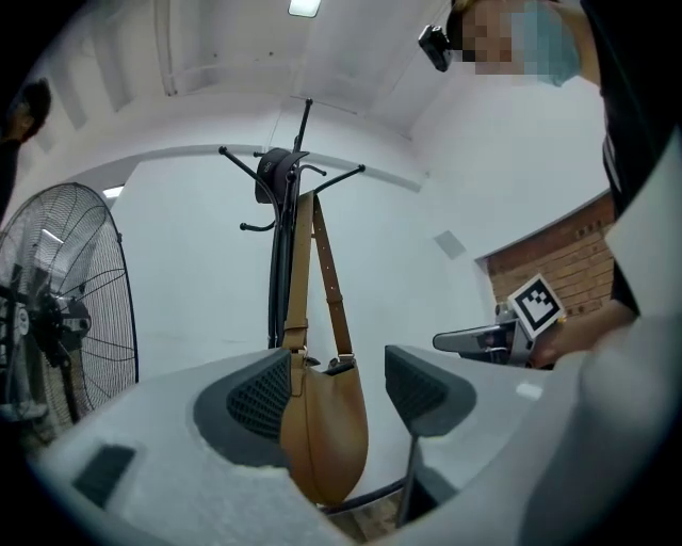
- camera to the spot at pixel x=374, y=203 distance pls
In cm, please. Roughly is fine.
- 103 cm.
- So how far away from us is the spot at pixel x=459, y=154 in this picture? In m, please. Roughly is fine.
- 1.04 m.
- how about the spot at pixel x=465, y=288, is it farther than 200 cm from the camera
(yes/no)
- No.
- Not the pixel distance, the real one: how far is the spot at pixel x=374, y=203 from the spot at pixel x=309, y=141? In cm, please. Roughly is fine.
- 65 cm.
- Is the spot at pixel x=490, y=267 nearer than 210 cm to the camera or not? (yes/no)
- Yes.
